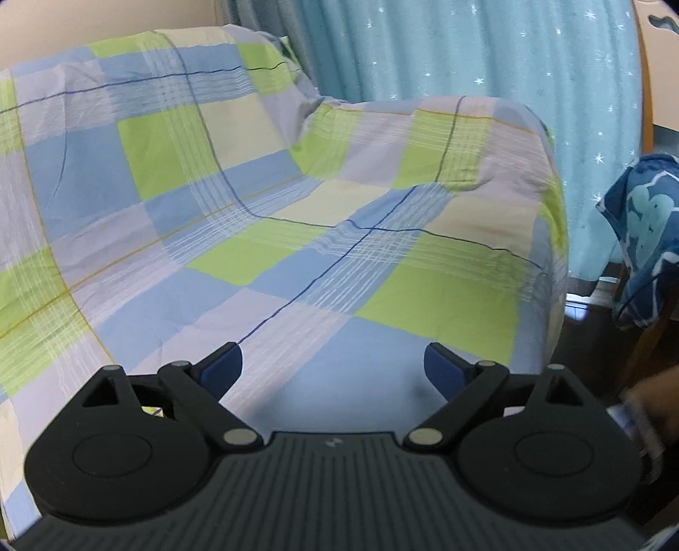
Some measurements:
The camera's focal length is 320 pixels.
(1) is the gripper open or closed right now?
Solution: the gripper is open, with a wide gap between its two fingers.
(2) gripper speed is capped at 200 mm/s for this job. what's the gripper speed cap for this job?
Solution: 200 mm/s
(3) How far does the flat checked sheet near [297, 237] lie from the point of view of this shot?
Solution: Maybe 446 mm.
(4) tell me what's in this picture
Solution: a black two-fingered gripper is in front of a pastel checked cloth spread over a bed or sofa-like surface, with a curtain behind it and part of a chair on the right.
(5) Point [328, 53] — depth?
Solution: I'd say 728 mm.
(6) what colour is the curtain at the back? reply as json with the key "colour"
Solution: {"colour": "light blue"}
